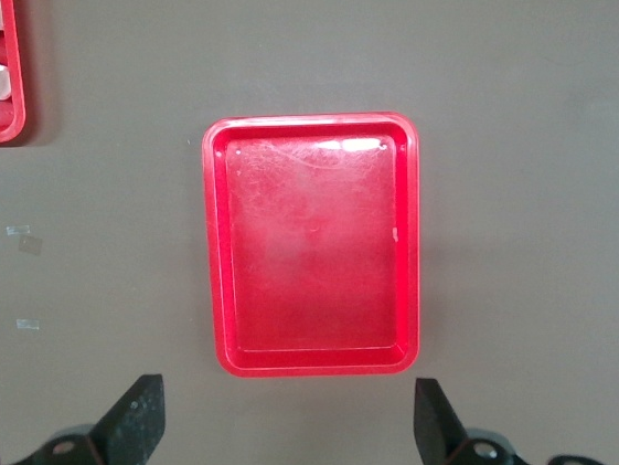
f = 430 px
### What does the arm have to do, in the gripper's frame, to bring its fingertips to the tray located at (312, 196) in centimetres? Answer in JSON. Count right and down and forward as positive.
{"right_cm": 0.3, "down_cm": -6.0, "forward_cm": 40.3}

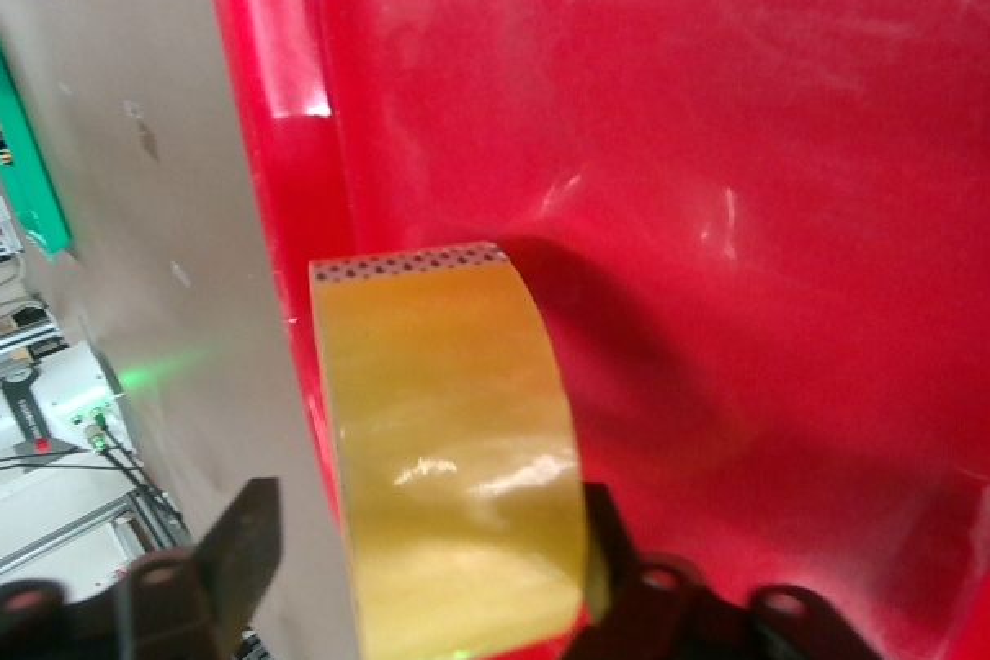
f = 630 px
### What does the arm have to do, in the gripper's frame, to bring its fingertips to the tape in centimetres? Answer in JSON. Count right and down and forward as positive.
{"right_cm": 0.5, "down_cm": -3.3, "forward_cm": -2.9}

